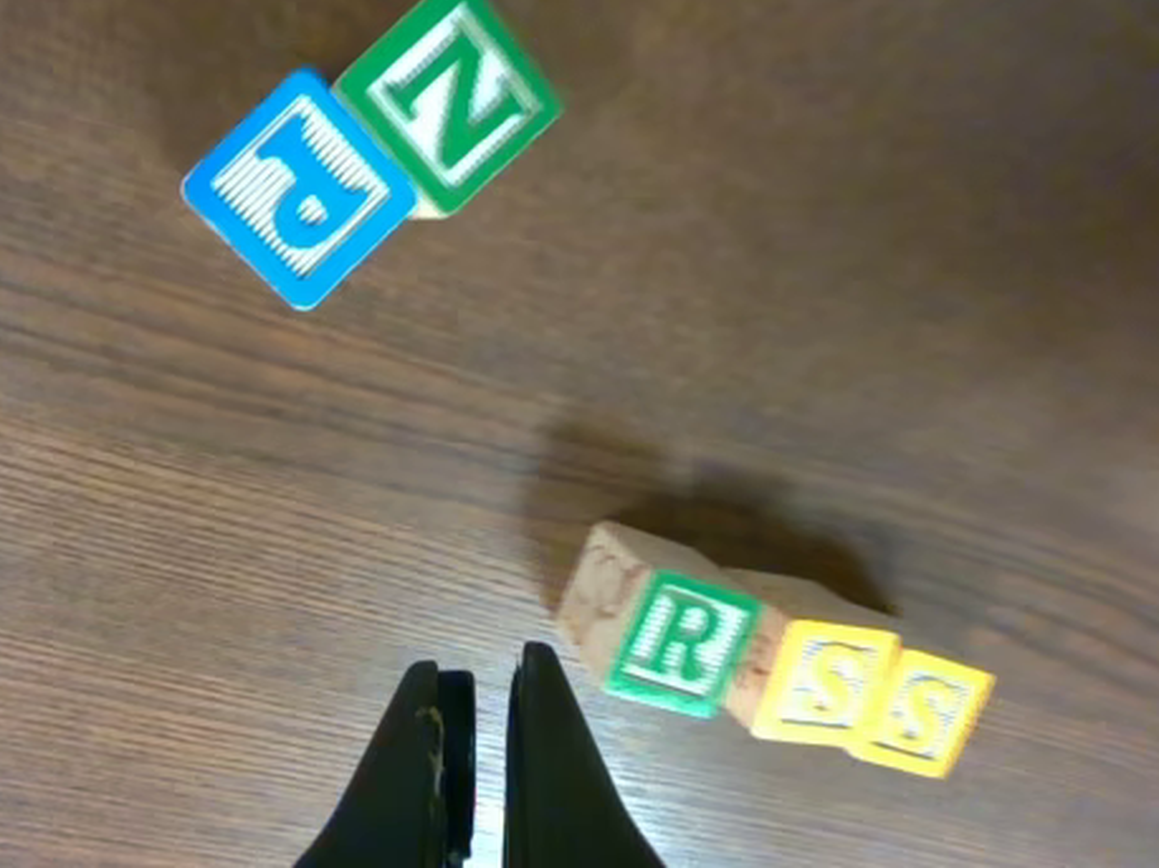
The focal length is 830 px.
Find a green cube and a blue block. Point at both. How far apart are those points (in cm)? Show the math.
Green cube: at (449, 94), depth: about 14.2 cm
Blue block: at (297, 188), depth: about 13.9 cm
Gap across the image: about 3.1 cm
Depth gap = 14.2 - 13.9 = 0.3 cm
Total distance = sqrt(gap across the image^2 + depth gap^2) = sqrt(3.1^2 + 0.3^2) = 3.1 cm
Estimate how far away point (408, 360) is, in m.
0.181
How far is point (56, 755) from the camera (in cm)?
18.1
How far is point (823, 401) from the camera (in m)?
0.210
